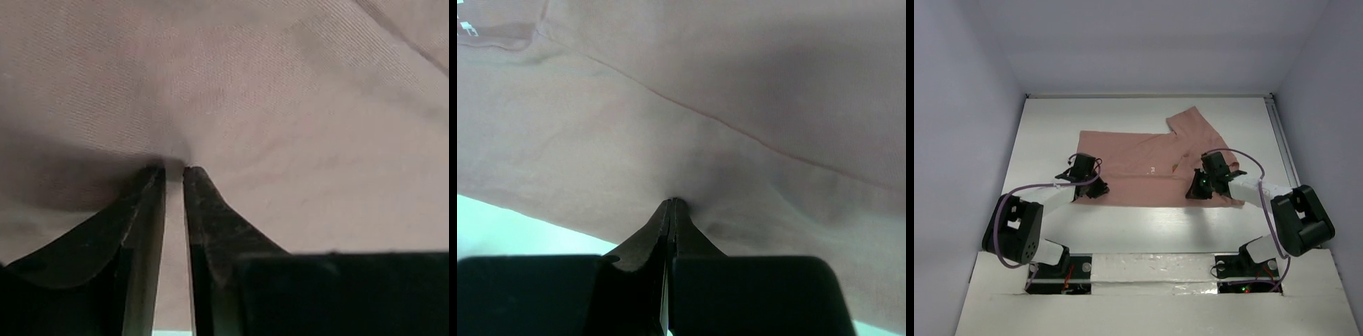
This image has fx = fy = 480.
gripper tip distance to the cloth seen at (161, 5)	54 mm
